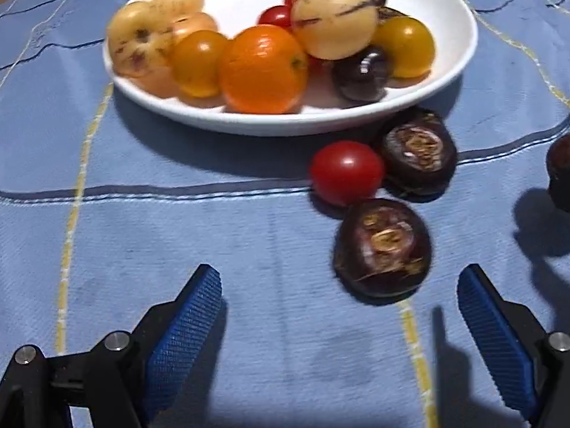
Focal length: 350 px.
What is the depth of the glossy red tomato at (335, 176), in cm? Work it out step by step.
True span ≈ 3.2 cm
Edges: (311, 186), (381, 158)
Span in pixels = √((381 − 311)² + (186 − 158)²) = 75 px
Depth = focal length × true span ÷ span in pixels = 350 × 3.2 ÷ 75 = 14.9 cm
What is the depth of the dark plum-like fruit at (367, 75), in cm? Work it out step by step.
True span ≈ 3.1 cm
Edges: (336, 91), (389, 66)
Span in pixels = √((389 − 336)² + (91 − 66)²) = 59 px
Depth = focal length × true span ÷ span in pixels = 350 × 3.1 ÷ 59 = 18.4 cm
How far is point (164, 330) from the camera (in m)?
0.077
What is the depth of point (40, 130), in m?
0.179
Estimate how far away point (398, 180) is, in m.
0.162
